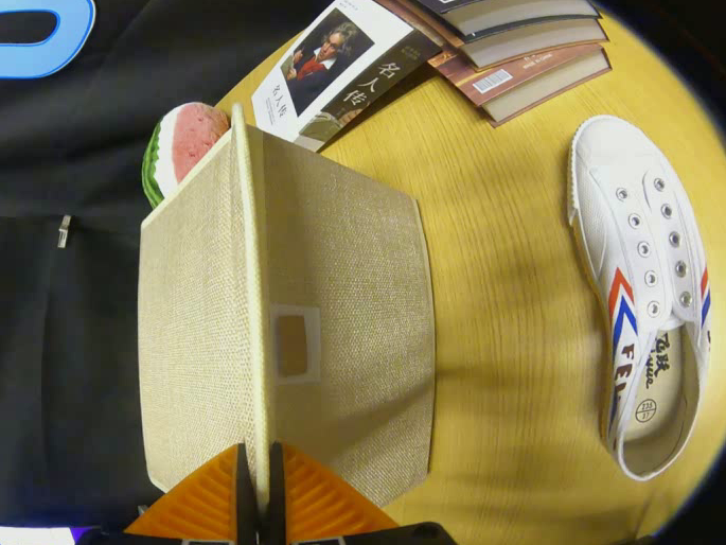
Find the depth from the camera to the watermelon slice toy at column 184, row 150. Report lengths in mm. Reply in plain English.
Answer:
The photo places the watermelon slice toy at column 184, row 150 at a depth of 450 mm.
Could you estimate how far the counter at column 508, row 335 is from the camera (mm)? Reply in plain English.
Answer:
From where the picture was taken, the counter at column 508, row 335 is about 255 mm away.
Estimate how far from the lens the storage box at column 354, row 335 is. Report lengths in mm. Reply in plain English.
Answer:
The estimated depth of the storage box at column 354, row 335 from the camera is 198 mm.
